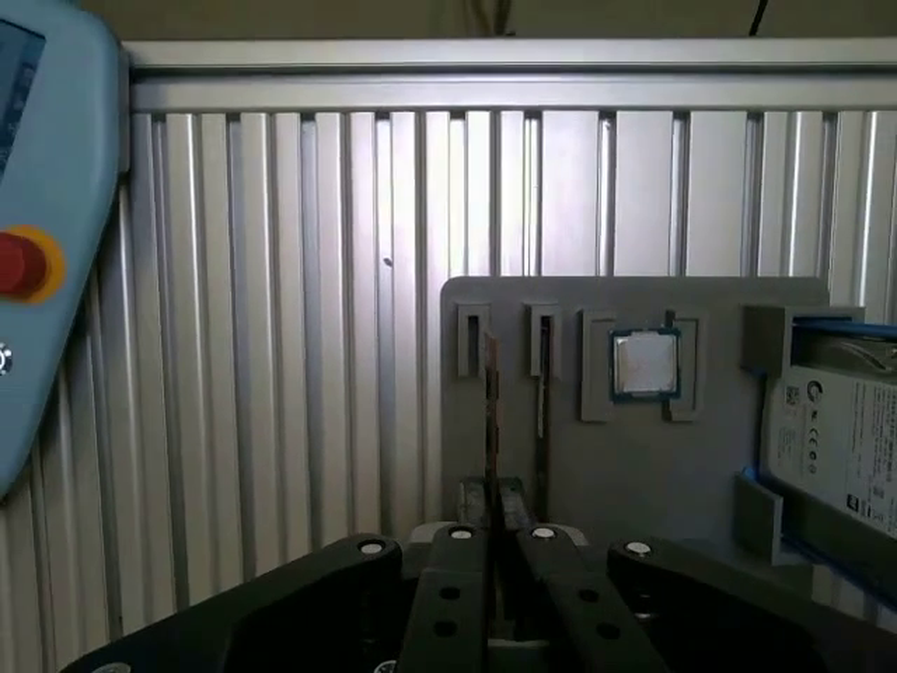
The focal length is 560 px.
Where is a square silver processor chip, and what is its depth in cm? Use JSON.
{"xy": [646, 354], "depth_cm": 28.2}
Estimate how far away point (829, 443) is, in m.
0.242
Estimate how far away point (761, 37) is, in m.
0.286
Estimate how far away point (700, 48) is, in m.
0.284
